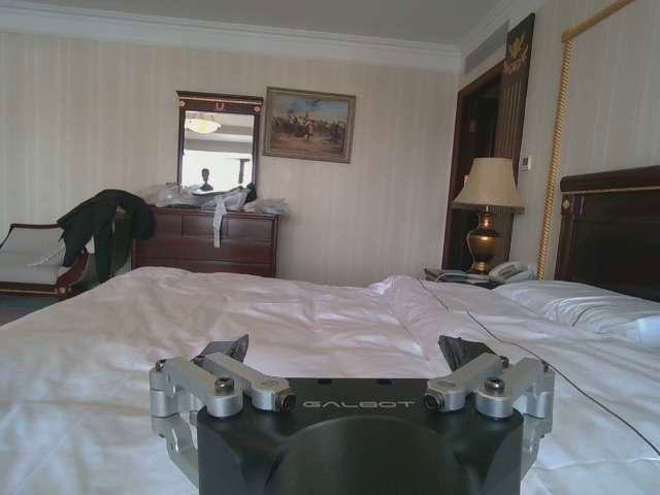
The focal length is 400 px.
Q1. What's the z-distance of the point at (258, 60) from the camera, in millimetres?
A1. ~3627 mm.

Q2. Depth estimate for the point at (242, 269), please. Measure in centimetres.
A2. ~331.5 cm.

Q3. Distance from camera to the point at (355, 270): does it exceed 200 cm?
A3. Yes.

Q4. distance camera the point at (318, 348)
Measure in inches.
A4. ~37.9 in.

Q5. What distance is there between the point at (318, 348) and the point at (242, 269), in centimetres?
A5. ~244.4 cm.

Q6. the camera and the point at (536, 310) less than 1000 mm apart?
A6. No.

